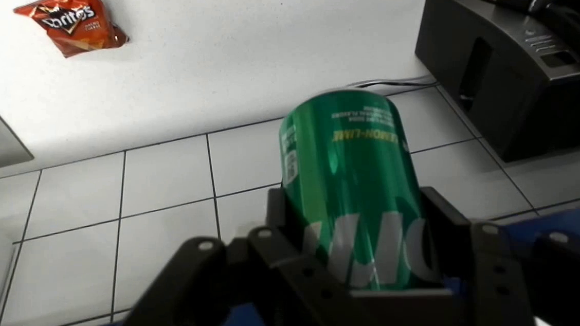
I need to know which of the surface at 186,56 and the can at 351,161 is farther from the camera. -> The surface at 186,56
From this vantage point, how far off is the surface at 224,90? -> About 85.7 cm
What distance separates the surface at 406,35 from the camera? -> About 86.1 cm
